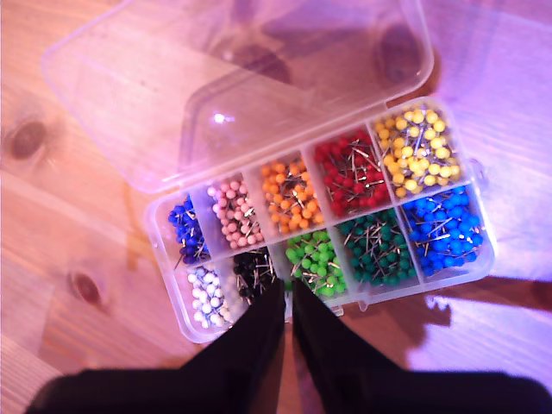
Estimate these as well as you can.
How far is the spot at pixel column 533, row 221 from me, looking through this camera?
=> 140mm
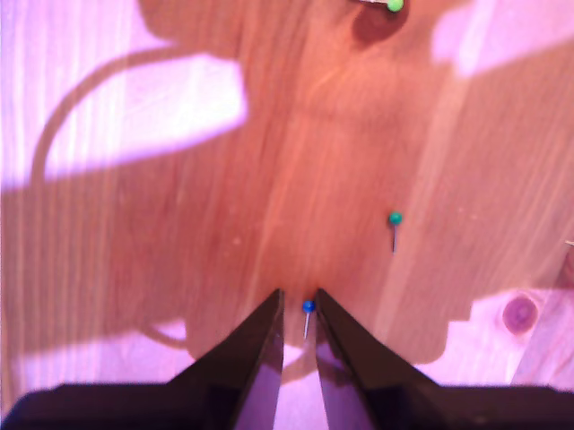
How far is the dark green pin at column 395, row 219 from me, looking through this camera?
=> 122mm
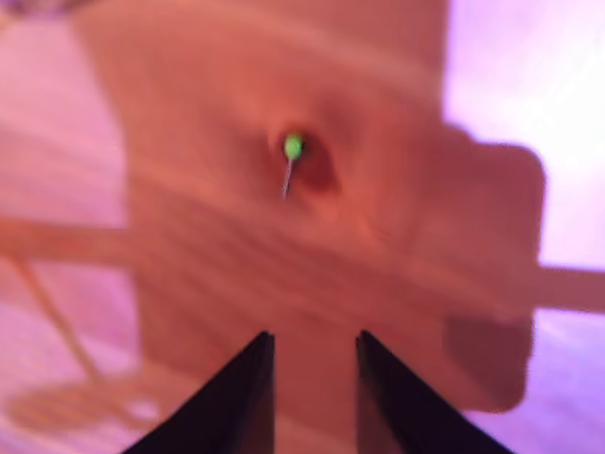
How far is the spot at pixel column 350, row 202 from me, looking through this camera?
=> 158mm
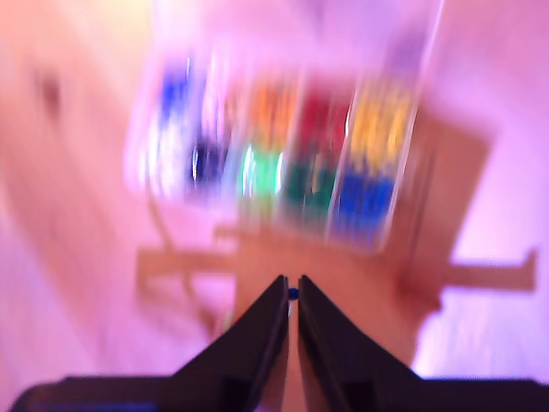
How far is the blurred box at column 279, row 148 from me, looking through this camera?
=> 200mm
